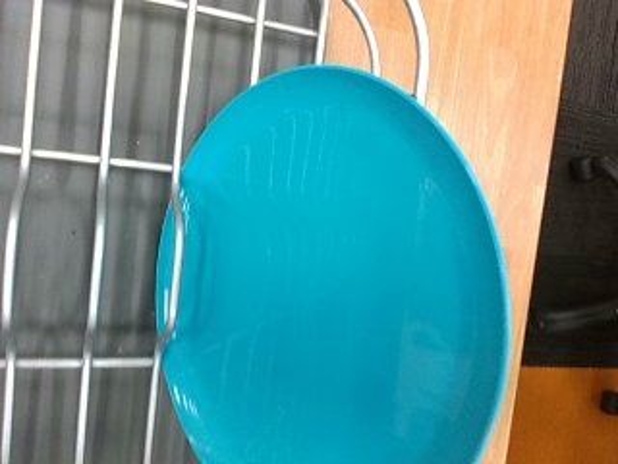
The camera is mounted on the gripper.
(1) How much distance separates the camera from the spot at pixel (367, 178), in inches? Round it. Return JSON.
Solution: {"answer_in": 8}
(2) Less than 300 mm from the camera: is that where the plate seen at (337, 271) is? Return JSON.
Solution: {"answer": true}
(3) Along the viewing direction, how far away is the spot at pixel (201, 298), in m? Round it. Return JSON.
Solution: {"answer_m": 0.27}
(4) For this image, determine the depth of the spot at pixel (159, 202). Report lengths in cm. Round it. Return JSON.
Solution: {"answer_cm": 29}
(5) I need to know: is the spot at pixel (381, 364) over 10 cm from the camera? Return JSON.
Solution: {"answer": true}
